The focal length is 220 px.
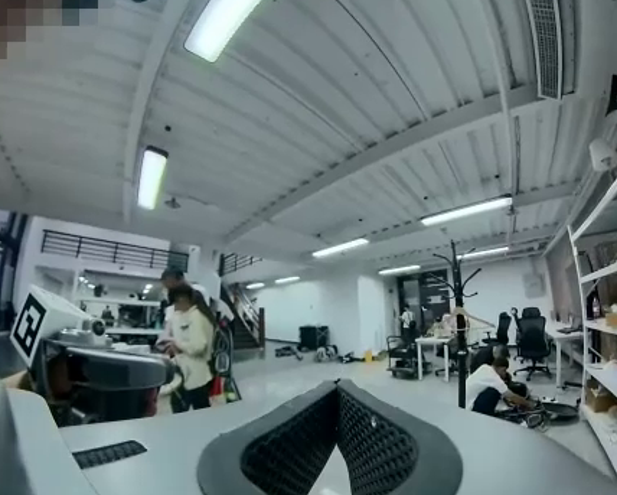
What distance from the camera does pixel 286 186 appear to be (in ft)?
9.391

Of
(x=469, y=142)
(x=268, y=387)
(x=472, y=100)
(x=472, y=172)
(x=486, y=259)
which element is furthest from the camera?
(x=486, y=259)

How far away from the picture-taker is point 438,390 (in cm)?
251.3

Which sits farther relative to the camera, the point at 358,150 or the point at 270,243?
the point at 270,243

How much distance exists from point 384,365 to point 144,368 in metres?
5.321

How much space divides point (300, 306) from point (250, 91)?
17.561 ft

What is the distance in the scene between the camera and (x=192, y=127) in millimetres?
1860

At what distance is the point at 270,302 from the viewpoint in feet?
21.783

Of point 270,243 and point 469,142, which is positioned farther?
point 270,243

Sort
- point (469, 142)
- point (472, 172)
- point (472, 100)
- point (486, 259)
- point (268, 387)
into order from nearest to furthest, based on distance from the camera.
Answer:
point (472, 100) → point (469, 142) → point (472, 172) → point (268, 387) → point (486, 259)

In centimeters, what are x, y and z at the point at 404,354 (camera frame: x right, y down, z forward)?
(182.0, 202.5, 357.7)

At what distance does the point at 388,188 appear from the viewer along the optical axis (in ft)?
9.097

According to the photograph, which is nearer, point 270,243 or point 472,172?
point 472,172

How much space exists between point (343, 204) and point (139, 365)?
326.6 cm

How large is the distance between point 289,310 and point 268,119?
5.302 meters

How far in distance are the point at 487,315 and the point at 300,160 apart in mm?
5842

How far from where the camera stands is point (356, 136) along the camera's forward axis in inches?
77.89

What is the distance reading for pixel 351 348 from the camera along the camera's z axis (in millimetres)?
5014

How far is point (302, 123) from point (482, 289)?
5.837 m

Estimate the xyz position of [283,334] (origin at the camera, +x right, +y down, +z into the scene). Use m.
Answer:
(-0.790, 2.562, 6.156)

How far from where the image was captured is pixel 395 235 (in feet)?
12.761

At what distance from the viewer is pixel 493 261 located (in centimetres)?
458.7

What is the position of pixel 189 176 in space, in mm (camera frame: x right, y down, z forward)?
(-1494, -907, 2589)
